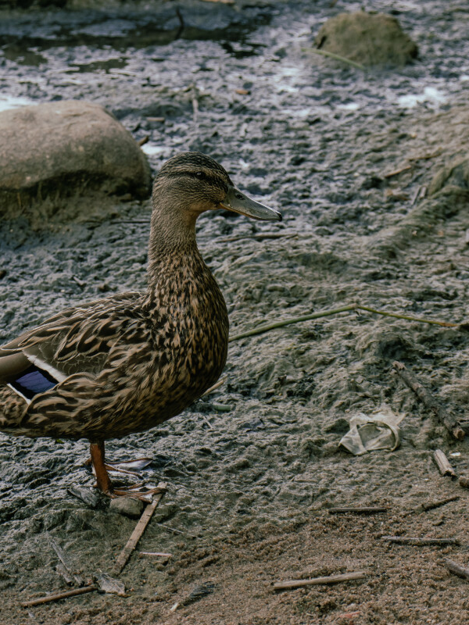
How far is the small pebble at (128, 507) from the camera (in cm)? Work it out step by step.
Edge pixels: (110, 500), (143, 510)
Real span: about 16.8 cm
Span in pixels = sqrt((143 - 110)^2 + (510 - 500)^2) = 34 px
Focal length: about 820 px
Distance = focal length * real span / span in pixels = 820 * 16.8 / 34 = 405.2 cm
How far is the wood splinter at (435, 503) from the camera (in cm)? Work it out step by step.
Edge pixels: (417, 510), (458, 495)
Real span: about 19.8 cm
Span in pixels = sqrt((458 - 417)^2 + (510 - 495)^2) = 44 px
Distance = focal length * real span / span in pixels = 820 * 19.8 / 44 = 369.0 cm
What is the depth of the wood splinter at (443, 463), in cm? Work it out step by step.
Edge pixels: (435, 449), (452, 476)
Real span: about 15.6 cm
Span in pixels = sqrt((452 - 435)^2 + (476 - 449)^2) = 32 px
Distance = focal length * real span / span in pixels = 820 * 15.6 / 32 = 399.8 cm
